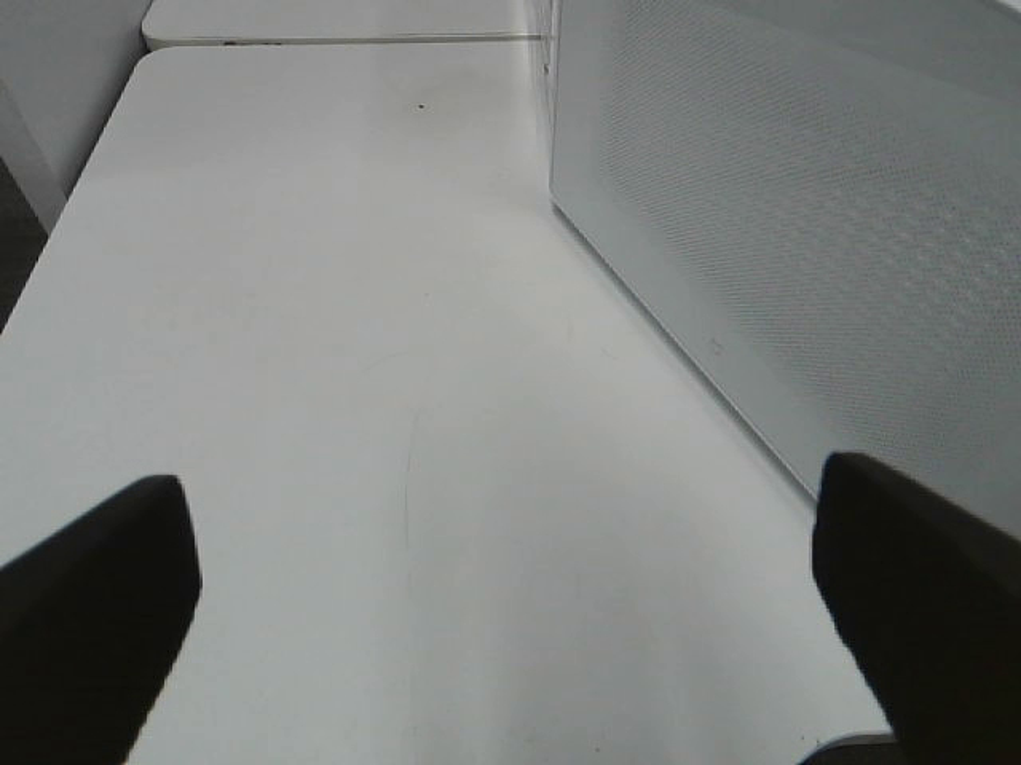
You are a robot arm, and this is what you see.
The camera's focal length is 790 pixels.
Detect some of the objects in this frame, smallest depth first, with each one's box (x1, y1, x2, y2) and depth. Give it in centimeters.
1. gray partition panel: [552, 0, 1021, 534], 32.1 cm
2. gray partition panel: [0, 0, 150, 218], 58.5 cm

